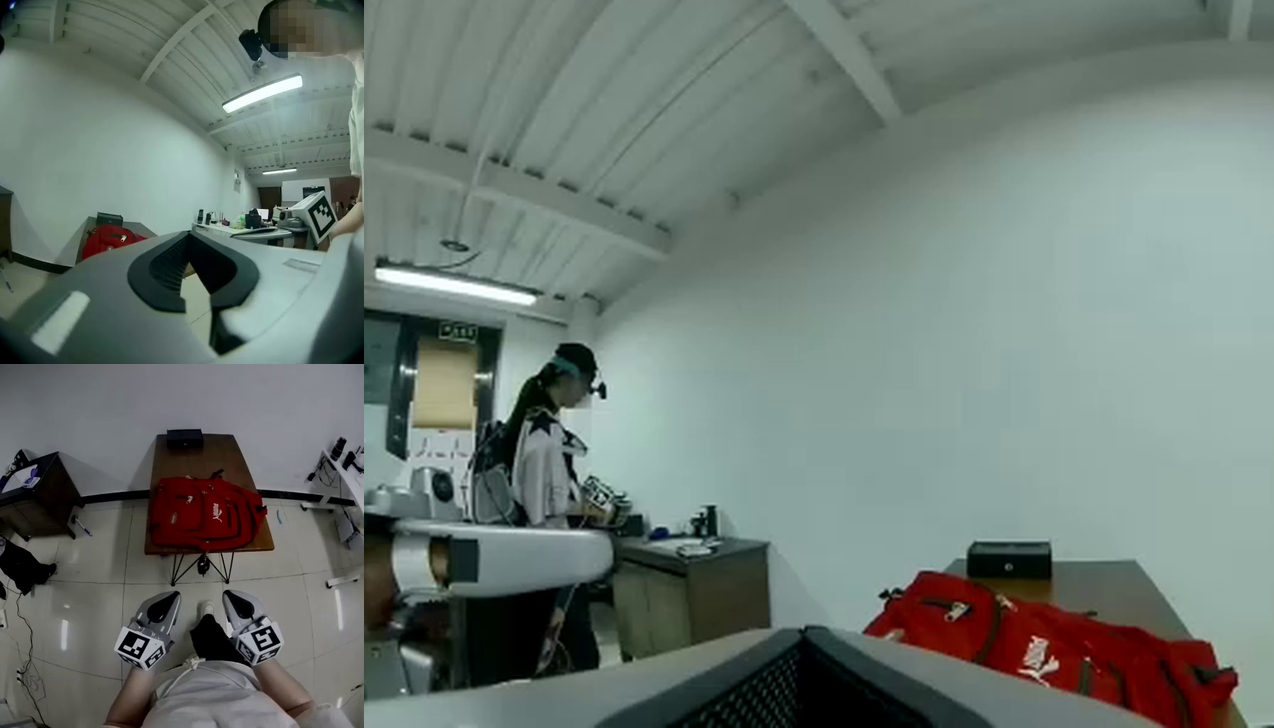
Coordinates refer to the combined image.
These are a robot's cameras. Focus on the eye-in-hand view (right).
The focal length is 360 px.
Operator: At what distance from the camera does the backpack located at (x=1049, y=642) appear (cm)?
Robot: The camera is 35.1 centimetres from the backpack located at (x=1049, y=642).
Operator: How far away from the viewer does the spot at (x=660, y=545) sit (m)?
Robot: Roughly 1.536 metres.
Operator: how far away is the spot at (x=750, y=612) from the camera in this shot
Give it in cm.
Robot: 142.4 centimetres or so.
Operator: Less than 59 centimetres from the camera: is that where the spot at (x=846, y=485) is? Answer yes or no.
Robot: no
